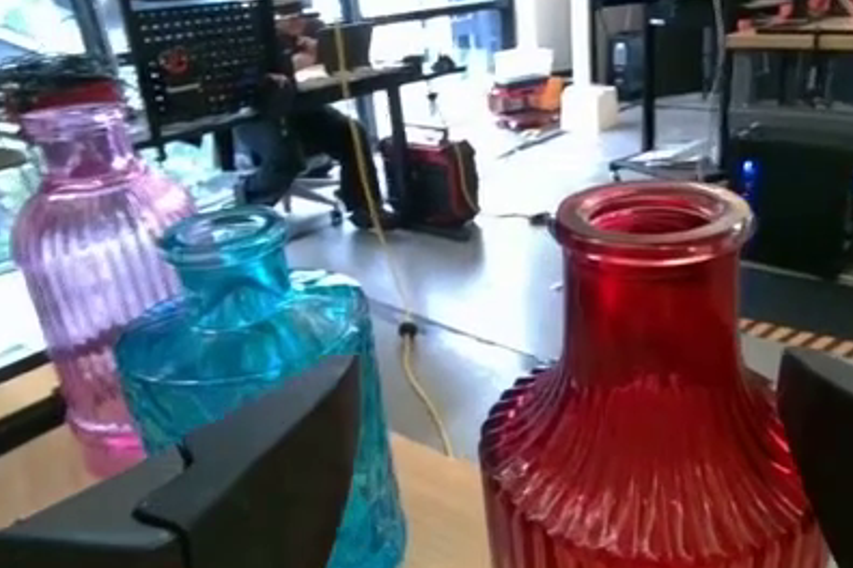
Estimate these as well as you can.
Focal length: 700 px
- gripper-frame in-plane TCP move to the red vase near <660, 549>: Right: 0.011 meters and down: 0.014 meters.
- jaw tips to the teal vase near <263, 317> forward along the approach axis: 0.058 meters.
- fingertip plane to the ribbed pink bottle-shaped vase near <106, 205>: 0.125 meters.
- L/R of the teal vase near <263, 317> w.r.t. gripper: Left.
